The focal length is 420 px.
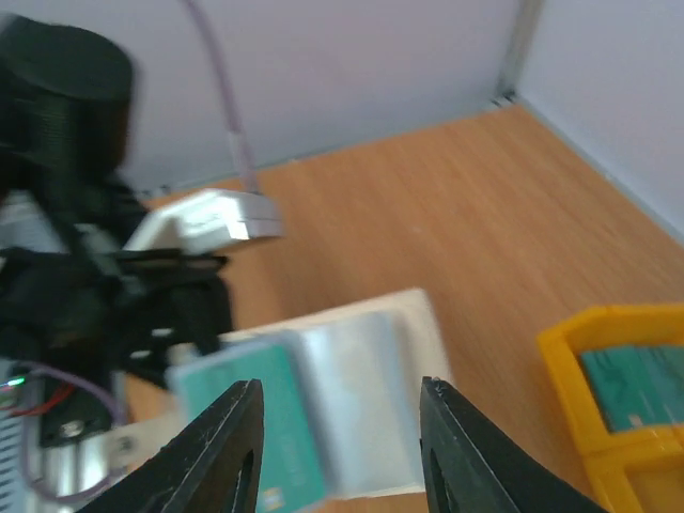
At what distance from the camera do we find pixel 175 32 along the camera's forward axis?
55.2 centimetres

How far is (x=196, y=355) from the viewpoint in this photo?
22.9 cm

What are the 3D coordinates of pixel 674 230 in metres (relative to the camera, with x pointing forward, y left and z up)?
(0.563, -0.456, 0.031)

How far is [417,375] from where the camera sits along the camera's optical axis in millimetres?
214

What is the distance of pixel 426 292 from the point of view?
51.1cm

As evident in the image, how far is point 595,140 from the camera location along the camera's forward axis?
66.7 cm

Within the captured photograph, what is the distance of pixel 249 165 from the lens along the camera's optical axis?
74.3 centimetres

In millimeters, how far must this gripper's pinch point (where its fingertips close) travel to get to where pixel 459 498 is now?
32

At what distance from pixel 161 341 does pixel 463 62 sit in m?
0.721

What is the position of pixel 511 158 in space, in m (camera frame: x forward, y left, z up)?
(0.658, -0.271, 0.149)

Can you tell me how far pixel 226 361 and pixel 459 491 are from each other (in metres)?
0.165

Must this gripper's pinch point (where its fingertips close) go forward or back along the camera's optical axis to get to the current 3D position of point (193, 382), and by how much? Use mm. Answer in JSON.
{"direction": "forward", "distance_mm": 115}

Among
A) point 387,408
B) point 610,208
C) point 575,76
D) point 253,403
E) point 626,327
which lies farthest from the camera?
point 575,76

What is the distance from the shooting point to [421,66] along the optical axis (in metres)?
0.724

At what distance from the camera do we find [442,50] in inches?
28.19

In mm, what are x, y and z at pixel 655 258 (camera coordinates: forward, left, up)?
(531, -405, -6)

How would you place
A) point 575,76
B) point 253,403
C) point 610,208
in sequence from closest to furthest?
point 253,403 → point 610,208 → point 575,76

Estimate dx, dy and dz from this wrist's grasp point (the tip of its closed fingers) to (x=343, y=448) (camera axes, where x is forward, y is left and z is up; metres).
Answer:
(0.123, -0.002, -0.068)

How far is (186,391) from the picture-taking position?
20.9 cm

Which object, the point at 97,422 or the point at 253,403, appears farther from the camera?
the point at 97,422

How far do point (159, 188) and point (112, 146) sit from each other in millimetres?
500

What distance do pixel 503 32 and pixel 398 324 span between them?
28.06 inches

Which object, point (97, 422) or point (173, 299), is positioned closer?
point (173, 299)

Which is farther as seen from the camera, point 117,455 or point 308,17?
point 308,17

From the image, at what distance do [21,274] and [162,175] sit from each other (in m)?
0.377

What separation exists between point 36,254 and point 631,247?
26.57 inches

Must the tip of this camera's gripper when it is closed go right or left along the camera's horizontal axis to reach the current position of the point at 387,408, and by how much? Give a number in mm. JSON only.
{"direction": "right", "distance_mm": 24}
